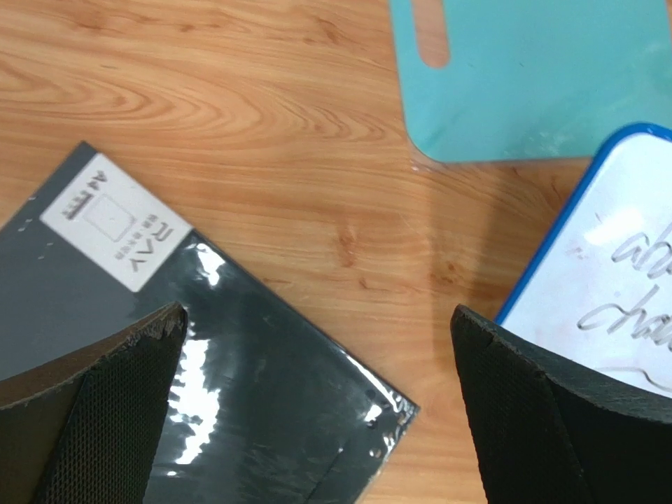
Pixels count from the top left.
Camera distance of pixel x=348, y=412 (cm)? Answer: roughly 33.2 cm
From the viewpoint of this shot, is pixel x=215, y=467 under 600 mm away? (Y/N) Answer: Y
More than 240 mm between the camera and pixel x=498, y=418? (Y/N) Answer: N
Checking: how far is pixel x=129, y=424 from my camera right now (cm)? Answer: roughly 10.4 cm
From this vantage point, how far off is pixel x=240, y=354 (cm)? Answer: roughly 31.9 cm
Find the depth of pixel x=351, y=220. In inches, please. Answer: roughly 14.3 in
